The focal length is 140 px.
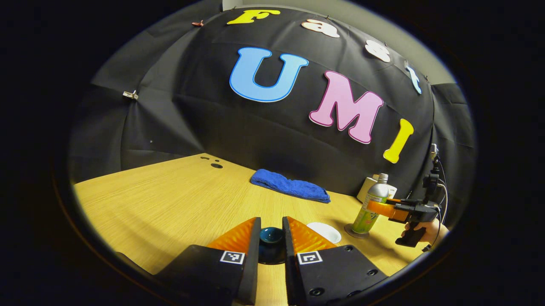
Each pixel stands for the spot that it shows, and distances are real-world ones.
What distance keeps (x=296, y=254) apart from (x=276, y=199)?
1.192ft

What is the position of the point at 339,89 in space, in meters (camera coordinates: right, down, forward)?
(0.328, -0.368, 0.533)

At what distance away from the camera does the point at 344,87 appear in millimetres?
529

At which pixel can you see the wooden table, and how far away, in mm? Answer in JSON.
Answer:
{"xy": [170, 199], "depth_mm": 205}

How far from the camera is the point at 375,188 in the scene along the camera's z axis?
250 millimetres

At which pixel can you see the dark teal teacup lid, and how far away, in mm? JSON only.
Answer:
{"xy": [271, 235], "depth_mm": 111}

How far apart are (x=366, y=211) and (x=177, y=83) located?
3.155ft

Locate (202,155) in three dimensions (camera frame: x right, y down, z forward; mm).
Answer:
(-362, 6, 629)

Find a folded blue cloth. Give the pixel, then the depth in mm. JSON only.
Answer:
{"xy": [289, 187], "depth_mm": 535}

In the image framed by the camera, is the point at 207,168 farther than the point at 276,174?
No

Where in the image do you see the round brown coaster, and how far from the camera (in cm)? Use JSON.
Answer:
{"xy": [353, 233], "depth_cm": 25.7}

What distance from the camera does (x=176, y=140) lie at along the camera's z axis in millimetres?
567

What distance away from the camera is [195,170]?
42.4 cm

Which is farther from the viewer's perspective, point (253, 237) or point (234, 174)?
point (234, 174)

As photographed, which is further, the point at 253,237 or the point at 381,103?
the point at 381,103

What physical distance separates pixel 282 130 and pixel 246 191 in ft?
1.140

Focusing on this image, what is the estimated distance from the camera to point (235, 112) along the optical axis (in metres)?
0.583

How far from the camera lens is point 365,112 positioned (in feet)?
1.797

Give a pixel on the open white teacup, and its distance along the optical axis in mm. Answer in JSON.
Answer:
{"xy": [325, 232], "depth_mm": 239}

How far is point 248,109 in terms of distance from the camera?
577 mm

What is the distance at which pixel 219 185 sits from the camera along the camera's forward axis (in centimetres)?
38.2

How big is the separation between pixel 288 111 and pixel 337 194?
561 millimetres
